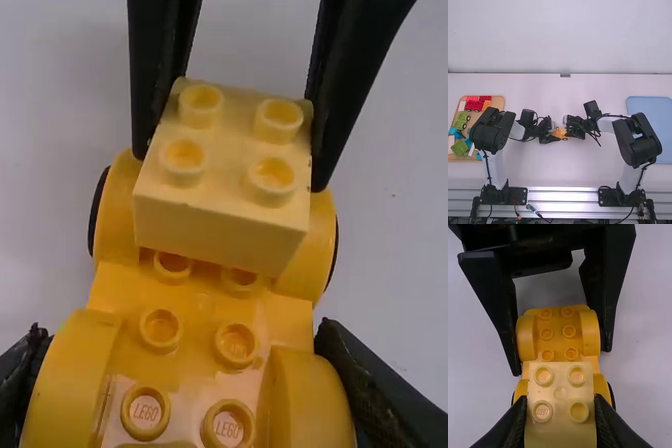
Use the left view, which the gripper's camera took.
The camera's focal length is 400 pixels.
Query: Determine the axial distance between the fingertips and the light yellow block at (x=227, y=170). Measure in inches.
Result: Still 0.2 in.
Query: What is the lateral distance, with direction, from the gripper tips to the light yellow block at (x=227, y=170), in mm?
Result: 12 mm to the right, more or less.
